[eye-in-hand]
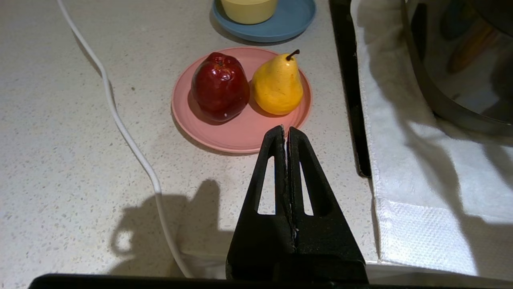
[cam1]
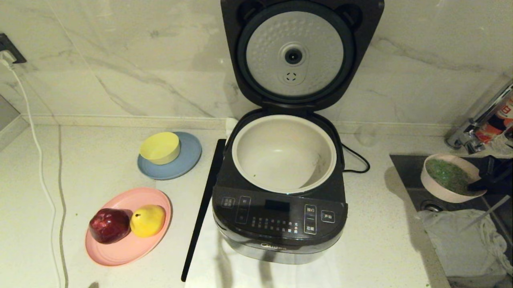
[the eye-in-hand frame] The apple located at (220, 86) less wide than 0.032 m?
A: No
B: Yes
A
